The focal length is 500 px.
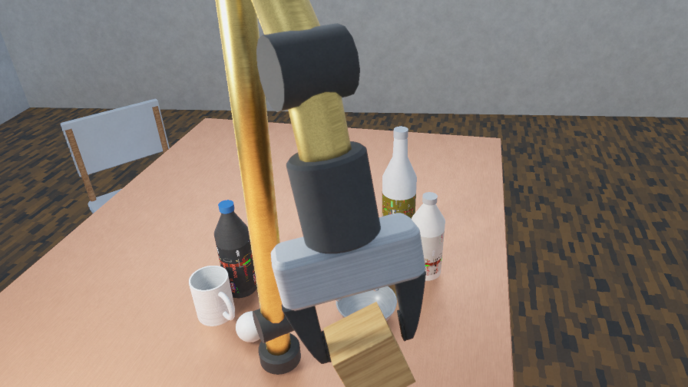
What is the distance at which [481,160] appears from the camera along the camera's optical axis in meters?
1.54

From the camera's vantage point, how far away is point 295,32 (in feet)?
1.21

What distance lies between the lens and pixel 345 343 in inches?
18.25

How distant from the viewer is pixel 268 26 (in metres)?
0.39

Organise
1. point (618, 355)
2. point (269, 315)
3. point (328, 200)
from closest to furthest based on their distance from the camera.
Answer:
point (328, 200) < point (269, 315) < point (618, 355)

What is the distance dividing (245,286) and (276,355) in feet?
0.68

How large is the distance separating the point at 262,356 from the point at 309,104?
63.1 cm

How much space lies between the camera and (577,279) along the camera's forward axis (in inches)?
95.69

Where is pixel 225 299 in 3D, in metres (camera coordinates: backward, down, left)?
(-0.945, 0.202, 0.225)

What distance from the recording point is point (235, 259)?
3.294ft

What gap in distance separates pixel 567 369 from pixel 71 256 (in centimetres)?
182.3

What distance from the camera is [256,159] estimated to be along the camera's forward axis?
0.65m

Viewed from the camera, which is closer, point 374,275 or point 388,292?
point 374,275

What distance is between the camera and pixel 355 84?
15.10 inches

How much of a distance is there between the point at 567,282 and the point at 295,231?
1.70 m

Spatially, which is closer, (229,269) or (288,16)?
(288,16)

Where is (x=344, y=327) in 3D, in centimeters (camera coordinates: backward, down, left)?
(-48.5, 13.0, 0.0)
